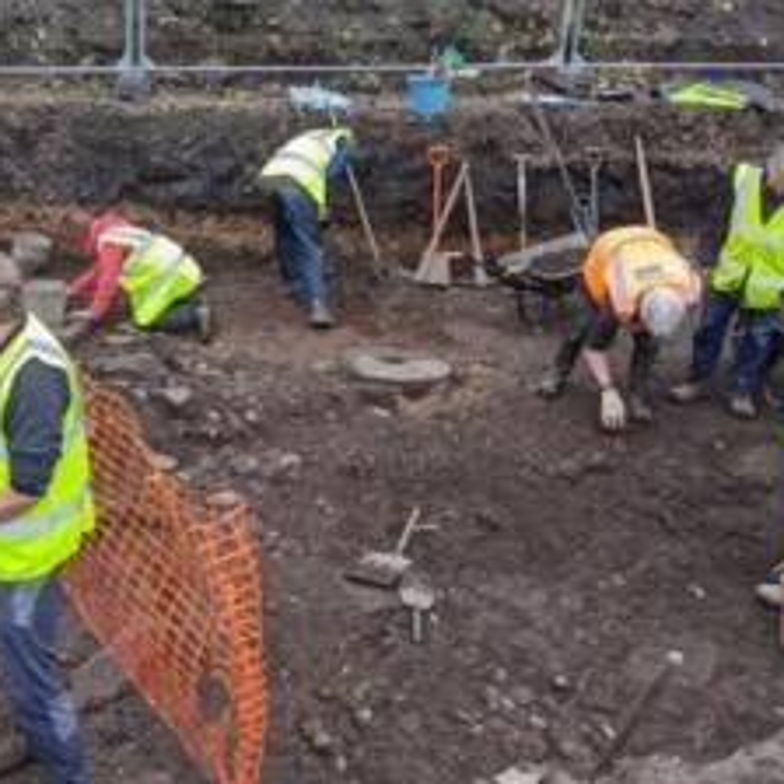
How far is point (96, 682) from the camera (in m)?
5.891
